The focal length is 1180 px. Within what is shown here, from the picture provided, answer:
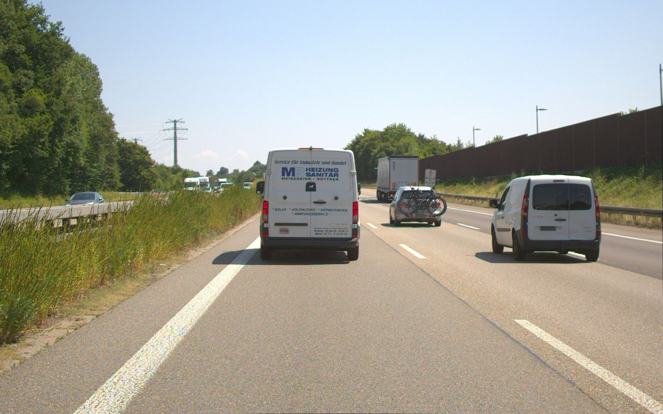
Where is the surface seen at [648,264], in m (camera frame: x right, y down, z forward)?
(6.38, 1.24, 23.66)

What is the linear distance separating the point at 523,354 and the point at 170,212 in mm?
13804

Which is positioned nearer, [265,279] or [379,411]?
[379,411]

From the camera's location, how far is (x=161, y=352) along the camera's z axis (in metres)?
10.7

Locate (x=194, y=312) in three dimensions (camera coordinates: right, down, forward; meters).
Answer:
(-1.61, 1.30, 14.14)

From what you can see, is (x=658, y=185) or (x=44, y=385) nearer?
(x=44, y=385)

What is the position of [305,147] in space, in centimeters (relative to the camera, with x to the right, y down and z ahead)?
(-45, -103, 2230)

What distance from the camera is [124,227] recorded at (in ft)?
65.2

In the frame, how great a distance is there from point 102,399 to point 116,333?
3.68 m

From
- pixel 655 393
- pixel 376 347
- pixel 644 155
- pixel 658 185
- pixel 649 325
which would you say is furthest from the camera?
pixel 644 155

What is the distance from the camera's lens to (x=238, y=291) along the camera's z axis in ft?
55.5

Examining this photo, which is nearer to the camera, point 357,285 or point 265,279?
point 357,285

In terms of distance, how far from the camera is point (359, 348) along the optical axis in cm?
1107

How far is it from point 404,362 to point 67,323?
15.5 feet

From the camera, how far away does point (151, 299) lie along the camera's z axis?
15.7 metres

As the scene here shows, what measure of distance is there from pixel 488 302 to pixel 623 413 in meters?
7.77

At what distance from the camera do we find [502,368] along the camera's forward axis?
10.0m

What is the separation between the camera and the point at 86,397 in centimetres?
843

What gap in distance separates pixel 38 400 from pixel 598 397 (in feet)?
13.2

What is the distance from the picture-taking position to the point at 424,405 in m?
8.39

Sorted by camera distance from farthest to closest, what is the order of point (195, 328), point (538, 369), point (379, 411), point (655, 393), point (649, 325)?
point (649, 325) → point (195, 328) → point (538, 369) → point (655, 393) → point (379, 411)

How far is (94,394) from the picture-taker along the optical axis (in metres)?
8.50

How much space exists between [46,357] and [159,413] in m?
3.18
